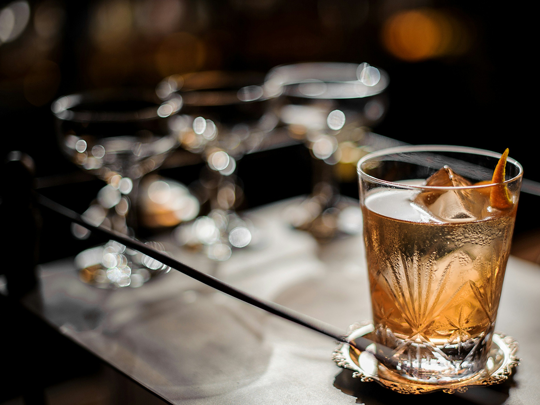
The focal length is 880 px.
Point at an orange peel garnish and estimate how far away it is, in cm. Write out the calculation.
Position in the image: (501, 188)
Edge pixels: (498, 208), (506, 148)
Size in the image = √((506 - 498)² + (208 - 148)²) = 61 px
True size ≈ 3.0 cm
Depth = focal length × true size / size in the image = 880 × 3.0 / 61 = 43.3 cm
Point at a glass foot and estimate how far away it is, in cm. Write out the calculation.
Position in the image: (118, 266)
Edge pixels: (76, 266), (170, 267)
Size in the image = √((170 - 76)² + (267 - 266)²) = 94 px
True size ≈ 6.6 cm
Depth = focal length × true size / size in the image = 880 × 6.6 / 94 = 61.8 cm
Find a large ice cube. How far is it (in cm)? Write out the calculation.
Position in the image: (451, 198)
Edge pixels: (424, 184), (485, 212)
Size in the image = √((485 - 424)² + (212 - 184)²) = 67 px
True size ≈ 3.2 cm
Depth = focal length × true size / size in the image = 880 × 3.2 / 67 = 42.0 cm
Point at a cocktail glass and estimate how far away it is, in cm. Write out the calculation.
Position in the image: (437, 256)
Edge pixels: (437, 146), (437, 382)
Size in the image = 382 - 146 = 236 px
True size ≈ 11.9 cm
Depth = focal length × true size / size in the image = 880 × 11.9 / 236 = 44.4 cm
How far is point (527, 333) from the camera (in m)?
0.516
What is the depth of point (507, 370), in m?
0.461
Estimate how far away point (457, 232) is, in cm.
42.7
